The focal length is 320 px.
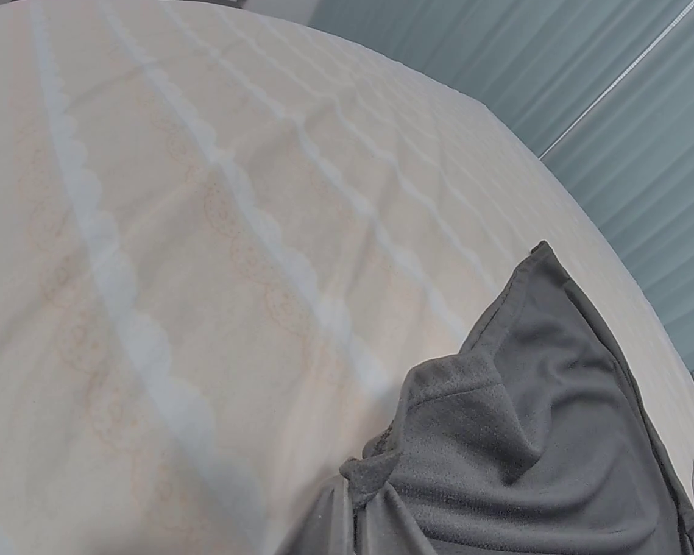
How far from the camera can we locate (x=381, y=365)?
14.0 centimetres

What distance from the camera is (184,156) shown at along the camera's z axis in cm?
15.8

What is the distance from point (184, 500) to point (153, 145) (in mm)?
169

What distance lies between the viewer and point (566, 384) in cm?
20.2

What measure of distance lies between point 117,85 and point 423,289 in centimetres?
24.5

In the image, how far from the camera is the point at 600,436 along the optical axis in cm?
19.6

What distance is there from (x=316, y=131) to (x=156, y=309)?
7.59 inches

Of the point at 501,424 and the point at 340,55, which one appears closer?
the point at 501,424

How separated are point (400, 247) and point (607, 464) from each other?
0.240 meters

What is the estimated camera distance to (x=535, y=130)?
4.144 ft

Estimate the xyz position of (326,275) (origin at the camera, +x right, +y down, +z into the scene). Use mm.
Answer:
(-10, -1, 156)

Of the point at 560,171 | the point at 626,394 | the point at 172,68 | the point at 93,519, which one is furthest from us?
the point at 560,171

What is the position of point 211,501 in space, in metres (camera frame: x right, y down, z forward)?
(-0.042, 0.066, 0.076)

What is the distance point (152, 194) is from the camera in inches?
5.23

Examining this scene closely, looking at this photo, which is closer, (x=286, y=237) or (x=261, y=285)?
(x=261, y=285)

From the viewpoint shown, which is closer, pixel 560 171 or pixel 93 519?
pixel 93 519

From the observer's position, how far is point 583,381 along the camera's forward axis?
0.727 ft

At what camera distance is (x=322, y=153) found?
22.6cm

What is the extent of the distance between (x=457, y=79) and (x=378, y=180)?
1.570 m

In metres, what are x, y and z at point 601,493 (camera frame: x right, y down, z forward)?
(0.193, 0.156, 0.160)

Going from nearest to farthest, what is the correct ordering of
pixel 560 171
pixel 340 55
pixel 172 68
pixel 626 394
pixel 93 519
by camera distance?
pixel 93 519, pixel 172 68, pixel 626 394, pixel 340 55, pixel 560 171

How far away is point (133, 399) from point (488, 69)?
1.755m

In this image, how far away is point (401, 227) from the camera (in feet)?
0.714
